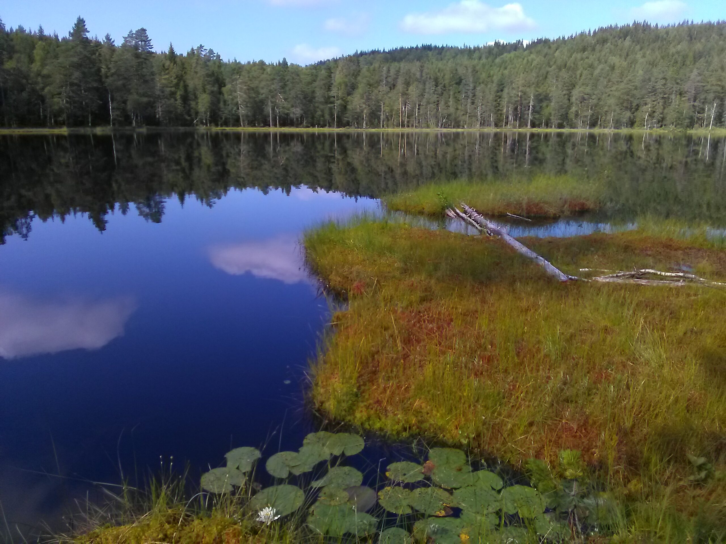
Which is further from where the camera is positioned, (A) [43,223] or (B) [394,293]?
(A) [43,223]

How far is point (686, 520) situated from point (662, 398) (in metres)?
1.71

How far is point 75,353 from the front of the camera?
6895 millimetres

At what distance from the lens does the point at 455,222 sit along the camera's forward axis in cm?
1567

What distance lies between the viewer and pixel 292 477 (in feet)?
14.2

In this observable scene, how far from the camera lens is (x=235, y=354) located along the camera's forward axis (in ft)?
23.0

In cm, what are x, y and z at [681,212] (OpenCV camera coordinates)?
(1086, -202, 1705)

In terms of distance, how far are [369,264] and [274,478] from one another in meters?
6.15

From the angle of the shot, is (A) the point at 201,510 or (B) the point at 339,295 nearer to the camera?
(A) the point at 201,510

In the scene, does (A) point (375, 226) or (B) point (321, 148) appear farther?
(B) point (321, 148)

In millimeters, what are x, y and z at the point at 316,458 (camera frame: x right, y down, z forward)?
(-425, 1710, 4586)

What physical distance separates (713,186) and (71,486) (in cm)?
2676

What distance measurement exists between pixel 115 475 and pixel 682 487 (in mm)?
4781

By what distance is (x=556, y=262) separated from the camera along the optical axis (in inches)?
400

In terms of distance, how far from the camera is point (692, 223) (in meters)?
14.6

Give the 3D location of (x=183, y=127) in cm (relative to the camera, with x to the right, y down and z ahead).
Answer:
(-2828, -2273, 7881)

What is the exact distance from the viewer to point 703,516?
3.35m

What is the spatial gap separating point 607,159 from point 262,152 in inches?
1060

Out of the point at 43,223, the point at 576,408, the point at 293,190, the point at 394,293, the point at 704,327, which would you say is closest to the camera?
the point at 576,408

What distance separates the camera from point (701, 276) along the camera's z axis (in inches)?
360

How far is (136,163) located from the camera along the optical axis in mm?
30781

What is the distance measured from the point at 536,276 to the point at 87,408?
707 centimetres

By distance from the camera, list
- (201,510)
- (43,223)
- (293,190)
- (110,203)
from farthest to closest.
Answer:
(293,190) > (110,203) > (43,223) > (201,510)
